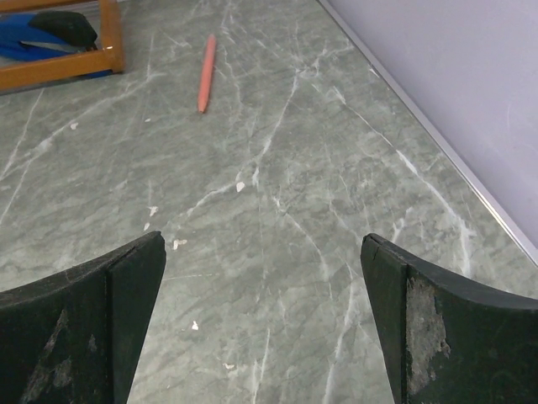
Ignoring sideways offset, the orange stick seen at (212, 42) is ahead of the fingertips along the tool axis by 13.0 in.
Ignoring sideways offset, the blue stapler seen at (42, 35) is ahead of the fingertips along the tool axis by 11.2 in.
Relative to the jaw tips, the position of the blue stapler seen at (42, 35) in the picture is higher.
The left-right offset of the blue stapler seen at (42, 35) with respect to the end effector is 10.0 in to the left.
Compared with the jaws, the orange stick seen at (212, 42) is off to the left.
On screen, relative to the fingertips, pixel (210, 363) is lower.
